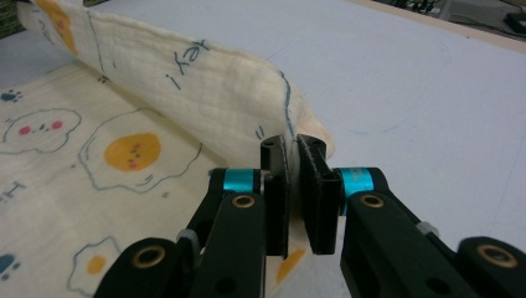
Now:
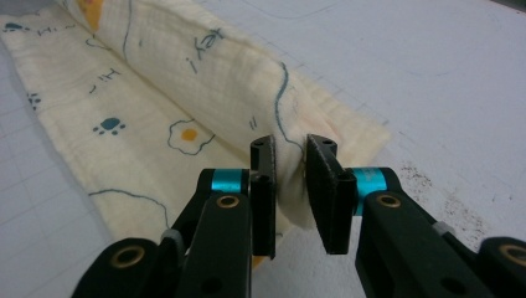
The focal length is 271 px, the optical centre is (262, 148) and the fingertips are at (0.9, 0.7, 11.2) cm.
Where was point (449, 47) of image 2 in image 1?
[399, 91]
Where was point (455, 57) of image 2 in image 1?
[406, 103]
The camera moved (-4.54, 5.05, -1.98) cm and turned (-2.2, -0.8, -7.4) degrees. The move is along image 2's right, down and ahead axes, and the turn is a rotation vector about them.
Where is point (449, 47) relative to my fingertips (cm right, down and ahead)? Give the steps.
In image 1: (399, 91)
Lens distortion: small
Without the rotation = (399, 91) rotated by (2.2, 0.8, 7.4) degrees = (412, 98)
Shift in y = 98 − 47 = 51 px
Pixels from centre = 98 − 148 = -50 px
Depth = (focal length × move down − pixels from centre × move ahead) ÷ shift = (271 × 5.05 − (-50) × (-1.98)) ÷ 51 = (1368.55 − 99) ÷ 51 = 1269.55 ÷ 51 = 24.9 cm
Right of the camera ≈ 17.4 cm
Down from the camera ≈ -9.4 cm
Offset = (right, down, depth) − fingertips = (17.4, -9.4, 24.9) − (0.9, 0.7, 11.2) = (16.5, -10.1, 13.7) cm
Between the fingers? no
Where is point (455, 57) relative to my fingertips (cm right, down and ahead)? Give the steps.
In image 1: (406, 103)
Lens distortion: small
Without the rotation = (406, 103) rotated by (2.2, 0.8, 7.4) degrees = (417, 111)
Shift in y = 111 − 57 = 54 px
Pixels from centre = 111 − 148 = -37 px
Depth = (focal length × move down − pixels from centre × move ahead) ÷ shift = (271 × 5.05 − (-37) × (-1.98)) ÷ 54 = (1368.55 − 73.26) ÷ 54 = 1295.29 ÷ 54 = 24.0 cm
Right of the camera ≈ 17.3 cm
Down from the camera ≈ -8.2 cm
Offset = (right, down, depth) − fingertips = (17.3, -8.2, 24.0) − (0.9, 0.7, 11.2) = (16.4, -8.9, 12.8) cm
Between the fingers? no
